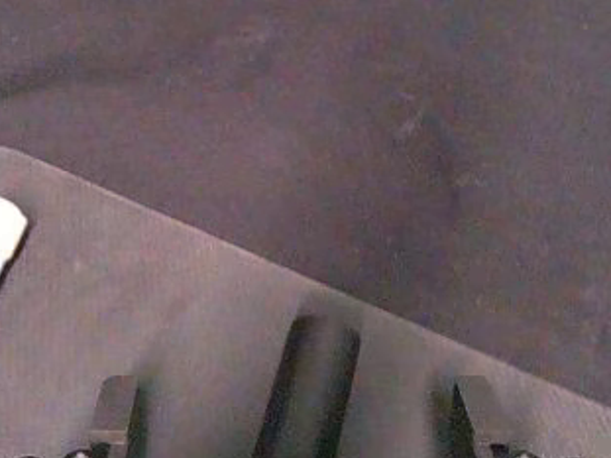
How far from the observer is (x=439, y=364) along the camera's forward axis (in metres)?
0.214

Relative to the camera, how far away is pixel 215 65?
0.258m

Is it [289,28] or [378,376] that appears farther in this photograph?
[289,28]

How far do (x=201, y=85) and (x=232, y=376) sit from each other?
9.9cm

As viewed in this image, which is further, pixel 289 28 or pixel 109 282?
pixel 289 28

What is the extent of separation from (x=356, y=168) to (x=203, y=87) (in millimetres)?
58

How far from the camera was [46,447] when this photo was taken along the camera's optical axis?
0.630 feet

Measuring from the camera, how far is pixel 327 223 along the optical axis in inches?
9.13

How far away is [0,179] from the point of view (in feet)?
0.747

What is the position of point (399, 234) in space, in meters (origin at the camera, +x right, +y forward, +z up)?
(0.028, 0.233, -0.001)

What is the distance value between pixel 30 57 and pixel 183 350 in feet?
0.385

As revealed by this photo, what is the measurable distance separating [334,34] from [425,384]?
0.417 feet

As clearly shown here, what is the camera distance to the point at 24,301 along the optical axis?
0.210 meters

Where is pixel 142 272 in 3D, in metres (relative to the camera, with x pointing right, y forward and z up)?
(-0.046, 0.218, -0.012)

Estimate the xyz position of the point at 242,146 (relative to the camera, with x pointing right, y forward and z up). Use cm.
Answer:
(-2.0, 24.3, 2.6)

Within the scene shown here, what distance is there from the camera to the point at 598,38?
0.281 metres

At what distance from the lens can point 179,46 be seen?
10.30 inches

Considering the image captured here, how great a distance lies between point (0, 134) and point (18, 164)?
0.045 feet

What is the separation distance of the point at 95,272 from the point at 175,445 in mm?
53

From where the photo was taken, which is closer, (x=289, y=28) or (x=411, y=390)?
(x=411, y=390)

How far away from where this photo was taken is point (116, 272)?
0.711 ft
